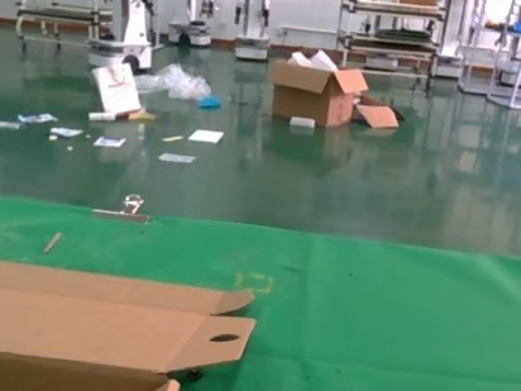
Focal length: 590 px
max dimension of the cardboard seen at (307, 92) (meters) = 0.57
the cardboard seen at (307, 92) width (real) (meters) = 0.35
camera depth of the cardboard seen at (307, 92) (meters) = 4.15
